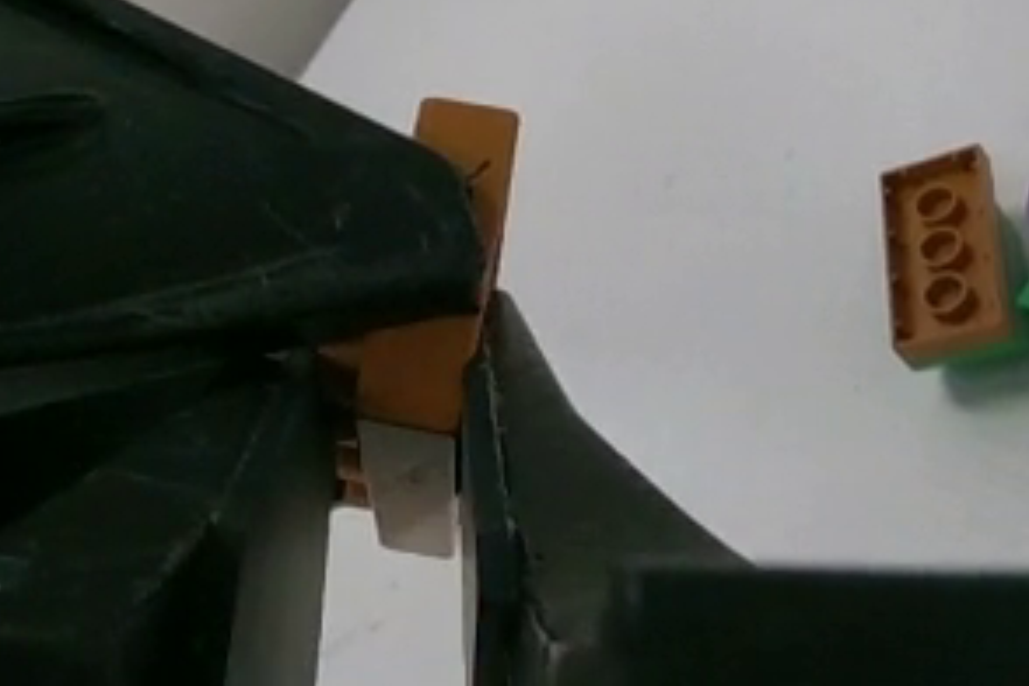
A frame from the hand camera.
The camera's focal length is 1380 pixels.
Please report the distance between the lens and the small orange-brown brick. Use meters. 0.391
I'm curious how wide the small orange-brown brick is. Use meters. 0.034
